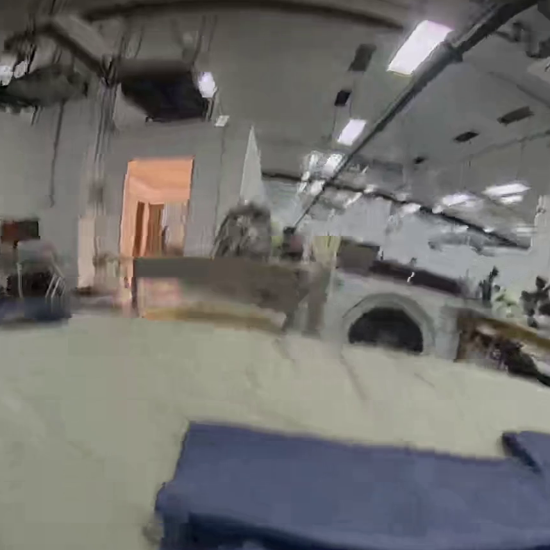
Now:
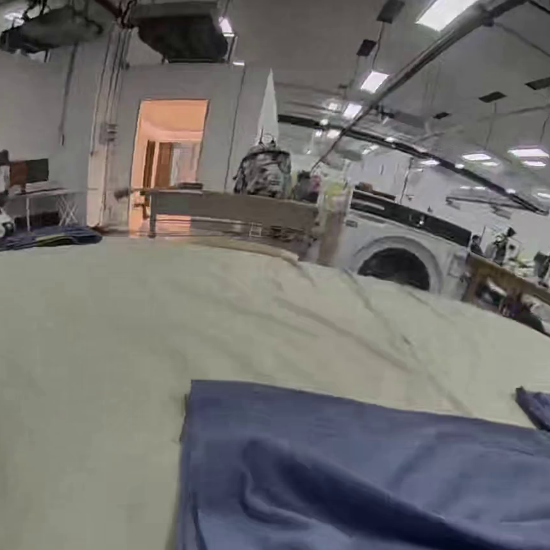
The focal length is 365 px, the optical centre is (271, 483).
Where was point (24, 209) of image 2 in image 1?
[16, 268]
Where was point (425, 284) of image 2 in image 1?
[416, 341]
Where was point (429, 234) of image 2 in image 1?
[416, 287]
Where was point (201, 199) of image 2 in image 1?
[184, 266]
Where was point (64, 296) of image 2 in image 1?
out of view
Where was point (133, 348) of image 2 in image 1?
[55, 526]
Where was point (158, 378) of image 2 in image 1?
out of view
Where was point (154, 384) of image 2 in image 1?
out of view
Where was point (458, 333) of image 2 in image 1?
[464, 420]
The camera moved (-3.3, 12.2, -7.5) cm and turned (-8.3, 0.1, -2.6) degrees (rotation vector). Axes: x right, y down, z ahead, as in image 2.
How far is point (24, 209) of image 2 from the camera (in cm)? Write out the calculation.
In image 1: (16, 268)
Lens distortion: too large to triangulate
Estimated depth ≈ 321.6 cm
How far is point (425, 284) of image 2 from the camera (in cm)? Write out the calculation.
In image 1: (416, 341)
Lens distortion: too large to triangulate
Estimated depth ≈ 143.6 cm
